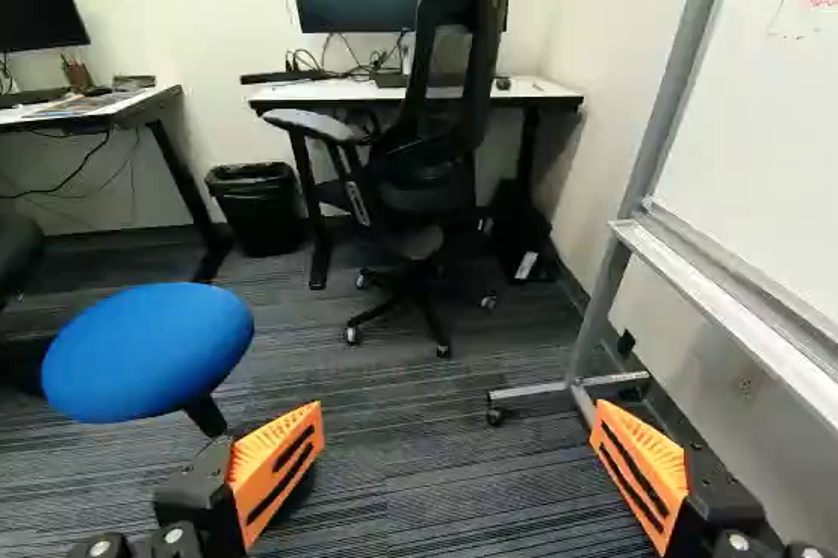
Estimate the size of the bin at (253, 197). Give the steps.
Actual span ≈ 45.8 cm
Edges: (249, 164), (261, 256)
Span in the image = sqrt((261 - 249)^2 + (256 - 164)^2) = 93 px
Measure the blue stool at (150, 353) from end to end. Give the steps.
Actual span ≈ 30.2 cm
Edges: (52, 343), (237, 363)
Span in the image = sqrt((237 - 52)^2 + (363 - 343)^2) = 186 px
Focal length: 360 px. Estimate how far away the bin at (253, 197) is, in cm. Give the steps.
Depth = focal length * actual span / span in the image = 360 * 45.8 / 93 = 177.3 cm
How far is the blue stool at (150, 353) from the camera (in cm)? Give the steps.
Depth = focal length * actual span / span in the image = 360 * 30.2 / 186 = 58.5 cm
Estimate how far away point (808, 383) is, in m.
0.431
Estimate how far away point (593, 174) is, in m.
1.454
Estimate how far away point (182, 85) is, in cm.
156.6
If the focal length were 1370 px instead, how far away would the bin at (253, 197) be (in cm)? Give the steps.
Depth = focal length * actual span / span in the image = 1370 * 45.8 / 93 = 674.7 cm
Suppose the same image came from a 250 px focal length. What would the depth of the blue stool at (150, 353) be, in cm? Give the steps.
Depth = focal length * actual span / span in the image = 250 * 30.2 / 186 = 40.6 cm
